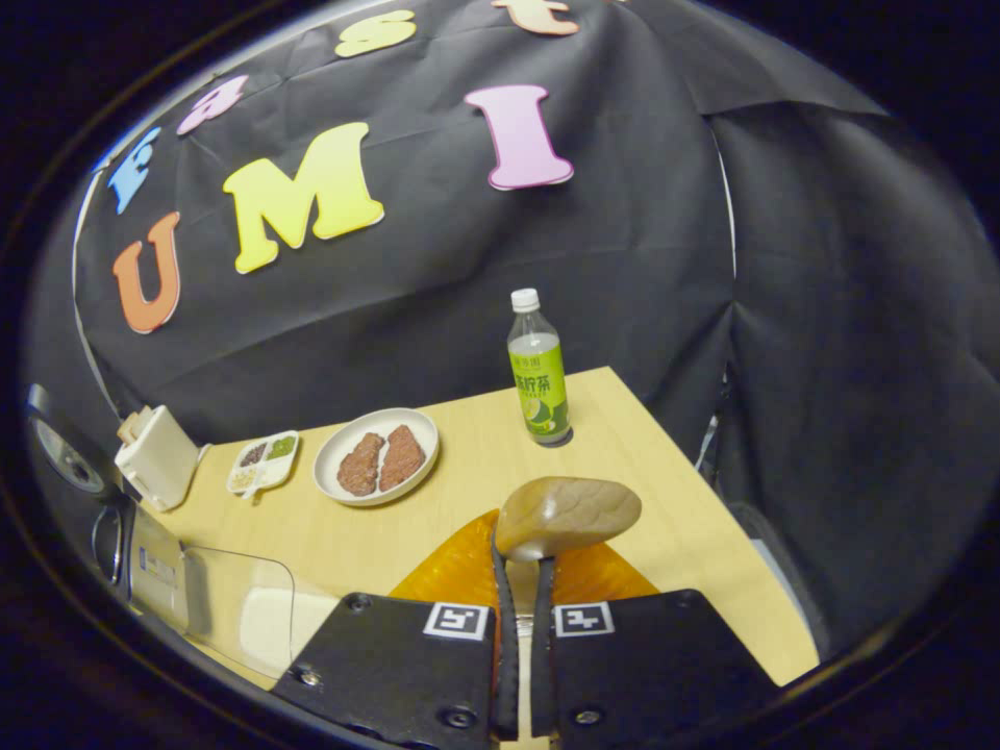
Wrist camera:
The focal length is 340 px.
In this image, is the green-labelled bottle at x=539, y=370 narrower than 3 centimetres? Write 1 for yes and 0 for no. 0
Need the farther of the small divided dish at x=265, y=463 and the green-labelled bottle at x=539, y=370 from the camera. The small divided dish
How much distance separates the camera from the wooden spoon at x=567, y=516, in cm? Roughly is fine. About 8 centimetres
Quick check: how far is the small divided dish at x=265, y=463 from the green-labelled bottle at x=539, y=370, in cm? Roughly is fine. About 53 centimetres
